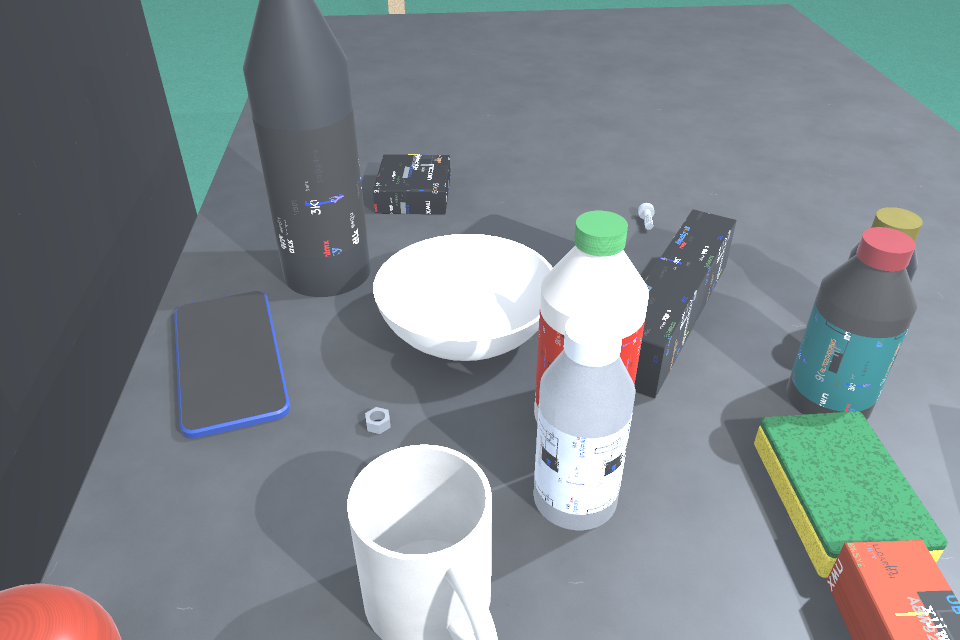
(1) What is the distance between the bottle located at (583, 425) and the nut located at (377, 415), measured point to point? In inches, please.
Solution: It comes to 7.0 inches.
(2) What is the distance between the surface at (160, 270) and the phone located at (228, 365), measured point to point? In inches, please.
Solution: It comes to 31.3 inches.
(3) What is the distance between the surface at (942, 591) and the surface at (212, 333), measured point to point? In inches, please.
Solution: It comes to 20.0 inches.
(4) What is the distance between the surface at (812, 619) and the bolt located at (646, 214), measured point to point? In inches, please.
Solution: It comes to 16.3 inches.
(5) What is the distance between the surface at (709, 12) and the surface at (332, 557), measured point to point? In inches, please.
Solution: It comes to 45.3 inches.
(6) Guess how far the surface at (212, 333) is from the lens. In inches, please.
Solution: It's roughly 23.6 inches from the lens.
